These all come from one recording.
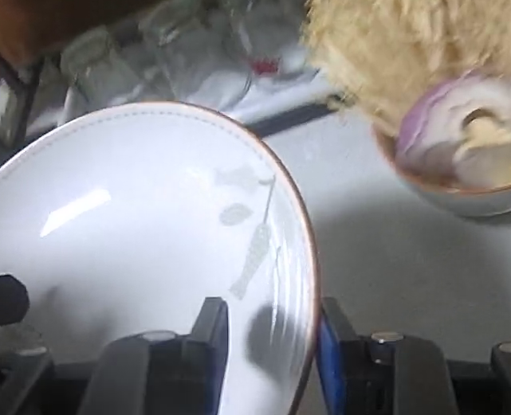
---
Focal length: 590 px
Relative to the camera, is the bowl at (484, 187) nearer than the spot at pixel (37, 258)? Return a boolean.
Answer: False
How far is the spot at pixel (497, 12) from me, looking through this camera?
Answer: 28.8 centimeters
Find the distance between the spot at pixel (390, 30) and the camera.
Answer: 30.3 centimeters
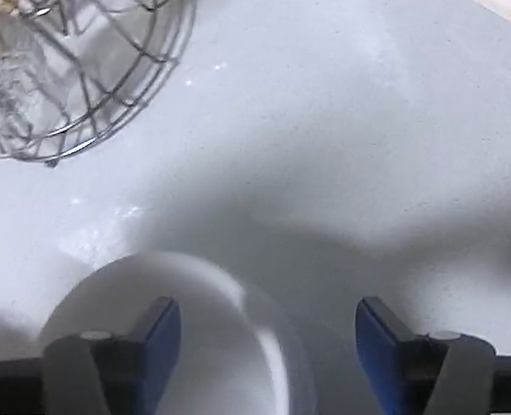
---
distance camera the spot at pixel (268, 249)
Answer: 26.9 centimeters
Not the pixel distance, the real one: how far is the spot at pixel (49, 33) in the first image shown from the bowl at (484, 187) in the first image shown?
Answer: 36.1 centimeters
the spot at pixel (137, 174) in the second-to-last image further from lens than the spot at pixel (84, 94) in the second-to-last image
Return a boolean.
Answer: False
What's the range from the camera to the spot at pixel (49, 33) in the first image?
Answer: 45.5 centimeters
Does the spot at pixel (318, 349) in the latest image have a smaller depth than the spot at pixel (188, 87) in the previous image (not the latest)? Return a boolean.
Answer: True
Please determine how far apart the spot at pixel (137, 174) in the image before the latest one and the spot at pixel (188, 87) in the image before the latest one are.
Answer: 29.1 centimeters
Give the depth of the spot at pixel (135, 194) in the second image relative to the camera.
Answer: 31.2 centimeters
